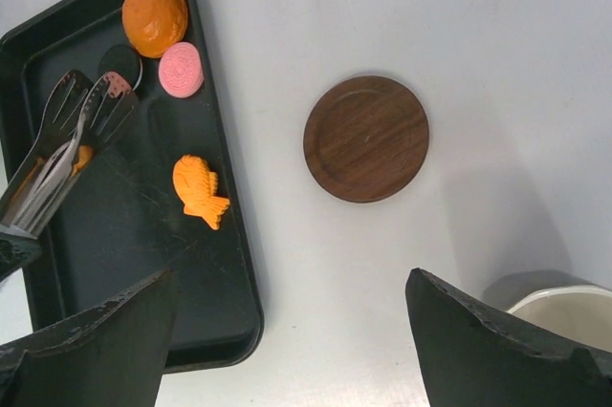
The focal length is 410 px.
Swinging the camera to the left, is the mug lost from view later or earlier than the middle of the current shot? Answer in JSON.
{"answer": "earlier"}
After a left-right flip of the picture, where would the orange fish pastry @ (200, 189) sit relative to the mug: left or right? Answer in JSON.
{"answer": "right"}
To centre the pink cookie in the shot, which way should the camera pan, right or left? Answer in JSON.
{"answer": "left"}
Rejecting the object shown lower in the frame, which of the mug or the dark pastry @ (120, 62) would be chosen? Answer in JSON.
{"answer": "the dark pastry"}
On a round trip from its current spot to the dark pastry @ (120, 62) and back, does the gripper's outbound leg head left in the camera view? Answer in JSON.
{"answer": "yes"}
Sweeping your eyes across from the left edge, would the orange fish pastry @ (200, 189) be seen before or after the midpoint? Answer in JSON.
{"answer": "before"}
